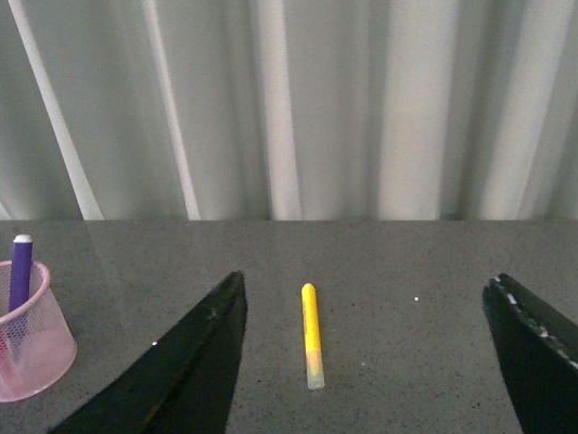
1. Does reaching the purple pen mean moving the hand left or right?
Left.
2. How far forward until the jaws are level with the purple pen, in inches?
Around 9.2 inches.
